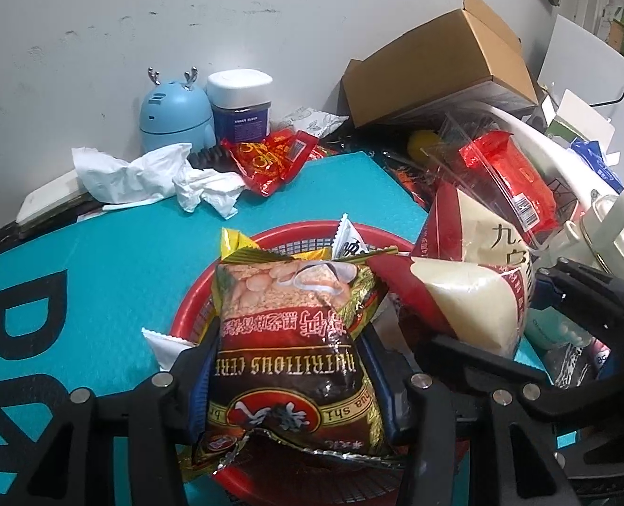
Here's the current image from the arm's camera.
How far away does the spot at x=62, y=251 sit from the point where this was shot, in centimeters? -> 20.4
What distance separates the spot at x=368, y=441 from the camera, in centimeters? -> 7.0
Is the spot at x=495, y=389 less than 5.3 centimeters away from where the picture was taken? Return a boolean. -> False
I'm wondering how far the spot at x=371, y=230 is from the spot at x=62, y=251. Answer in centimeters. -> 28.2
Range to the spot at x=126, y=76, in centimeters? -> 22.6
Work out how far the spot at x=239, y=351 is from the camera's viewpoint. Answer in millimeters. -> 81
